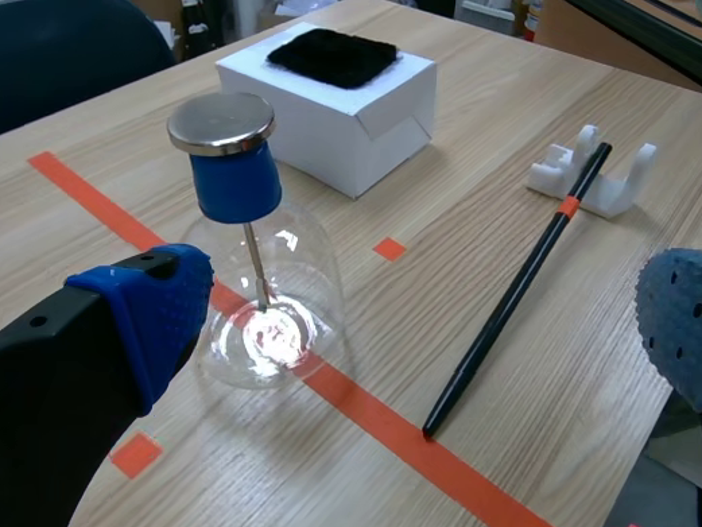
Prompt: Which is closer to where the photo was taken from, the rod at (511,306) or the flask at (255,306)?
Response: The flask.

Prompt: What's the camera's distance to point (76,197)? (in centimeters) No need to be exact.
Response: Approximately 45 centimeters.

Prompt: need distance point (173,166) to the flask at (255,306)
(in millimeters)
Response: Approximately 267 millimeters.

